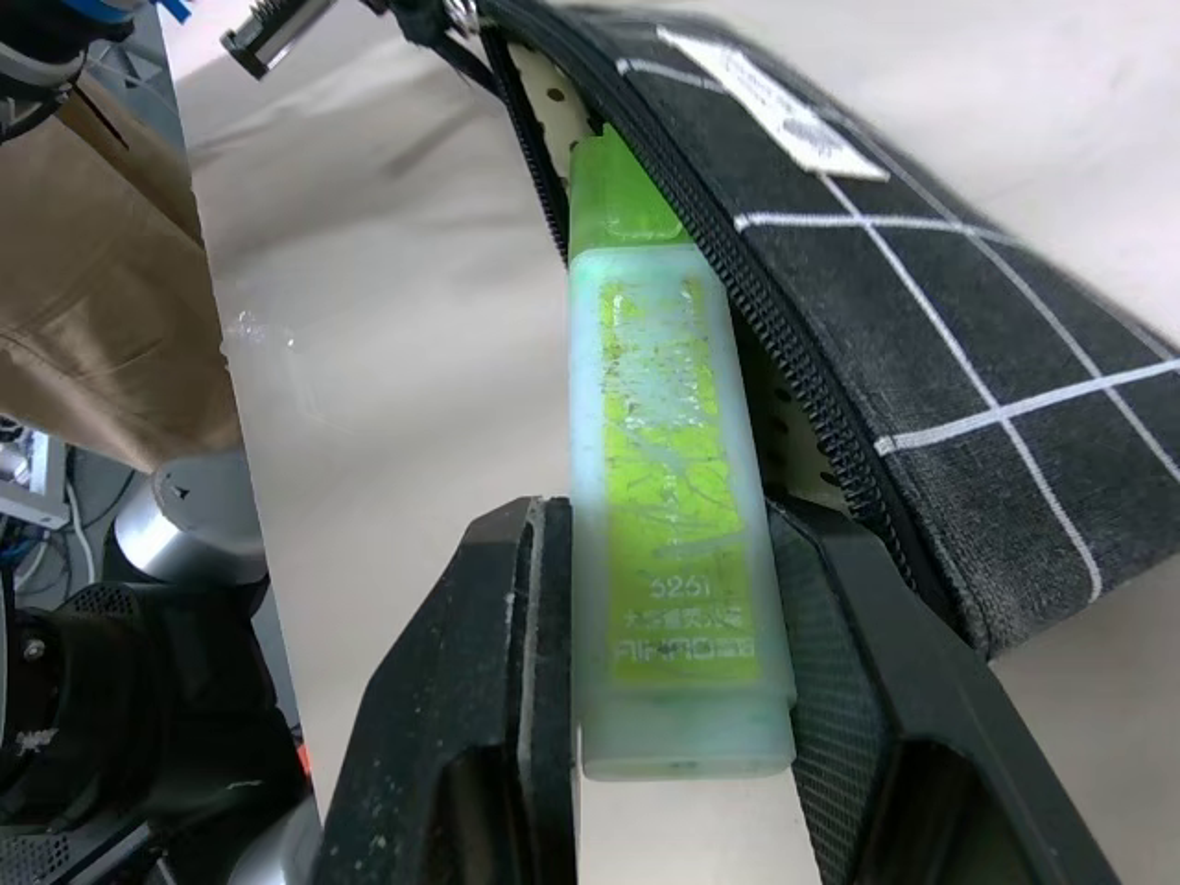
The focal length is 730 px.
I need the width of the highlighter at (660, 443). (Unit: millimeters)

24 millimeters.

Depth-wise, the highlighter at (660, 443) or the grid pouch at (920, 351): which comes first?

The highlighter.

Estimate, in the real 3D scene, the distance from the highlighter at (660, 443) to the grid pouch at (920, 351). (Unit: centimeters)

5.0 centimeters.

